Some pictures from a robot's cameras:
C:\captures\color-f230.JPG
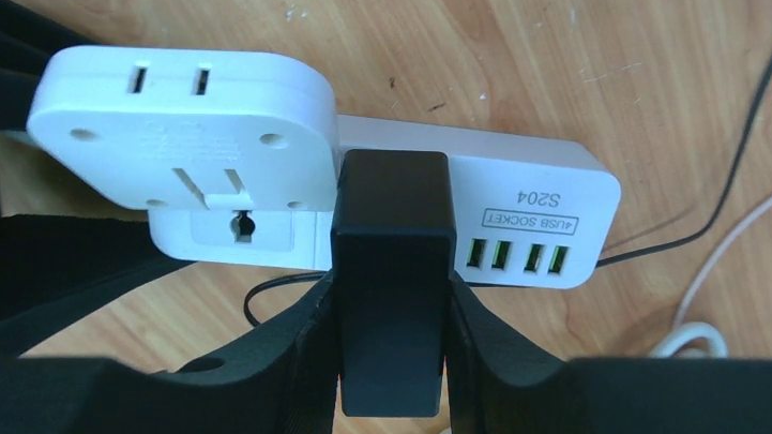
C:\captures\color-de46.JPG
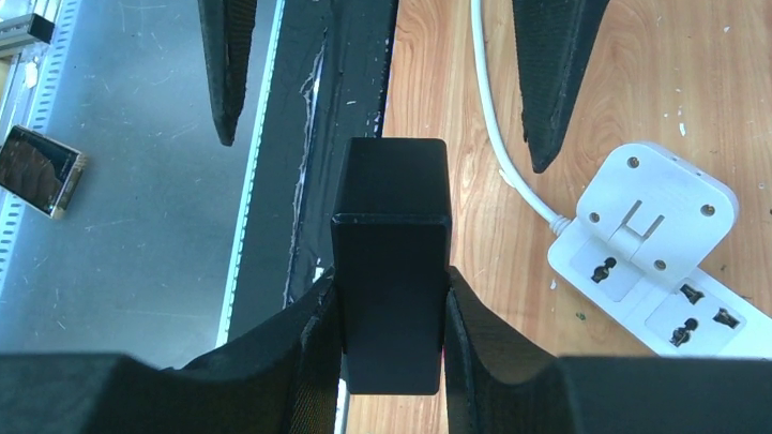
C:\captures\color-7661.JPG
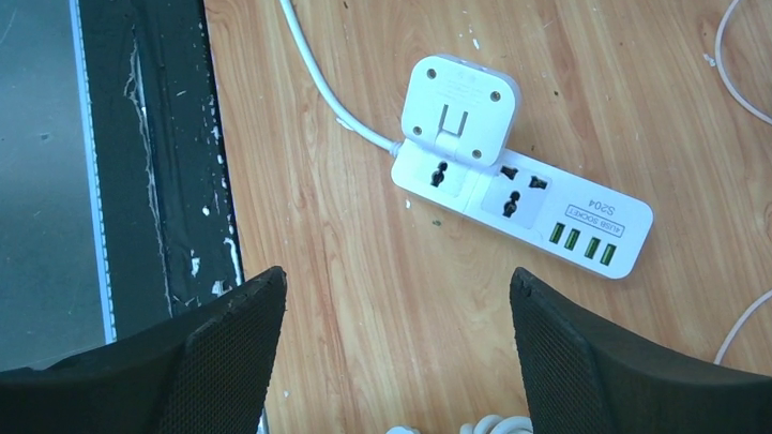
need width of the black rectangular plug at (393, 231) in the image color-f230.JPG 2.9 centimeters
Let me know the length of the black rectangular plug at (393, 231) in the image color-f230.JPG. 8.0 centimeters
